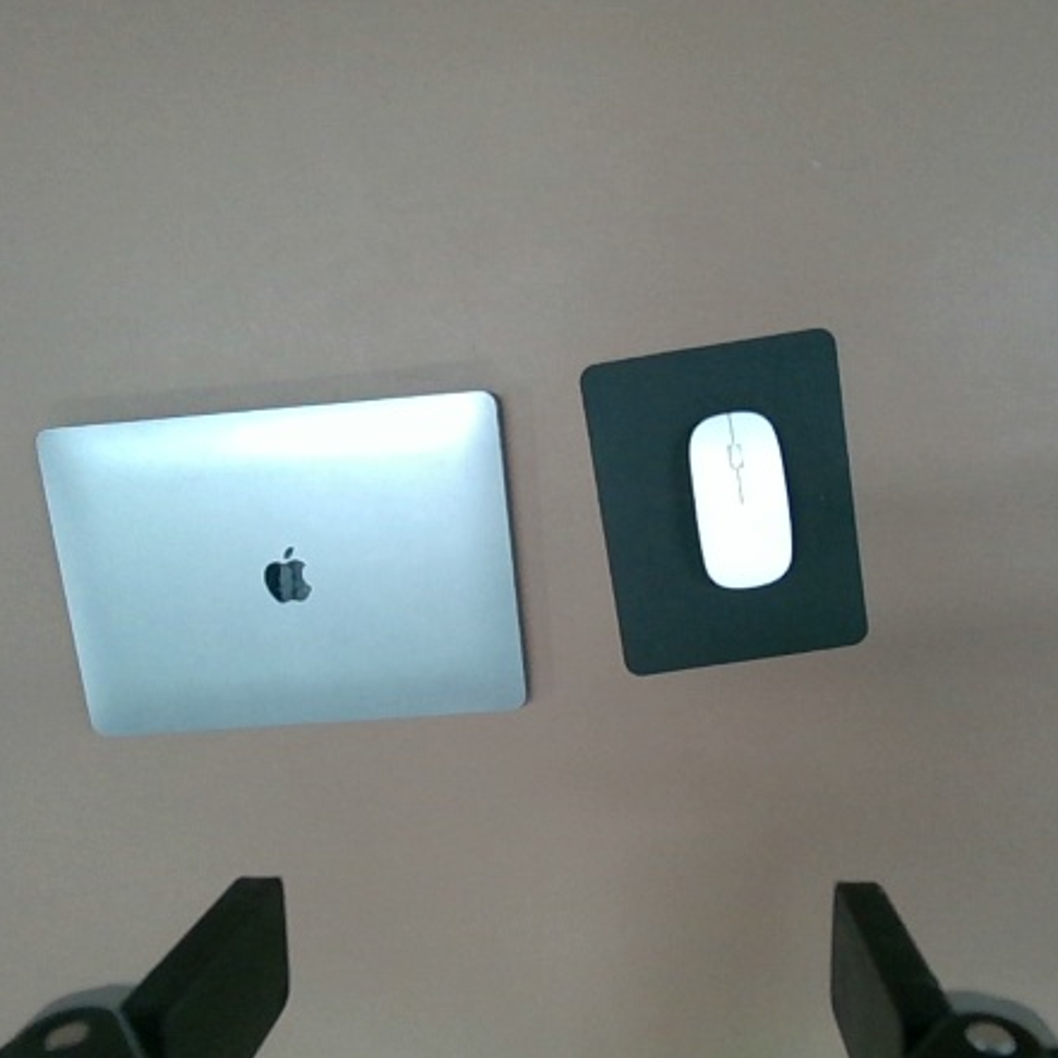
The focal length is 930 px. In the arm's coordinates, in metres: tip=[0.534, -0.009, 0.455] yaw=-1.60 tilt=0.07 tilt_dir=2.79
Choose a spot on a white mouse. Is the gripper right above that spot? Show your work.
White mouse: at (735, 447)
Where the gripper would land: (616, 567)
Error right in the picture ~ 0.076 m
Error up in the picture ~ 0.079 m
Picture right, in the arm's axes = (cos(yaw), sin(yaw)) = (cos(-1.60), sin(-1.60)) = (-0.029, -1.000)
Picture up, in the arm's axes = (-sin(yaw), cos(yaw)) = (1.000, -0.029)
Move = error right * picture right + error up * picture up = 0.076 * (-0.029, -1.000) + 0.079 * (1.000, -0.029) = (0.077, -0.078) m
New position = tip + move = (0.534, -0.009) + (0.077, -0.078) = (0.611, -0.087) m
Distance to move = sqrt(0.077**2 + (-0.078)**2) = 0.110 m
Lined up (within 0.02 m)? 0.110 >= 0.02, so no
